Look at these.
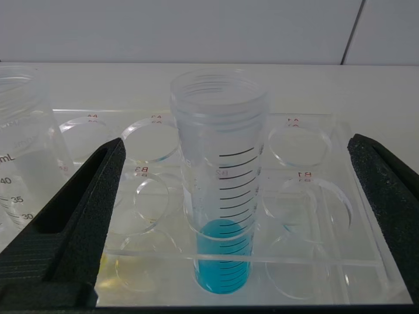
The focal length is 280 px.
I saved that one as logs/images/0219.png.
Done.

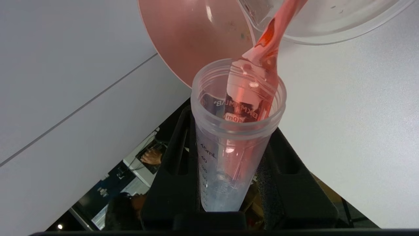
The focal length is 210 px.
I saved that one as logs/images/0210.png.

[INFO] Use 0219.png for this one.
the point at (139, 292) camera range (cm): 16.4
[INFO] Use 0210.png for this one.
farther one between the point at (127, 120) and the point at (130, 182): point at (130, 182)
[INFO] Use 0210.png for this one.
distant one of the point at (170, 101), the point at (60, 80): point at (170, 101)
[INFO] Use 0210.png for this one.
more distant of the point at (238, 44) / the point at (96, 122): point at (96, 122)
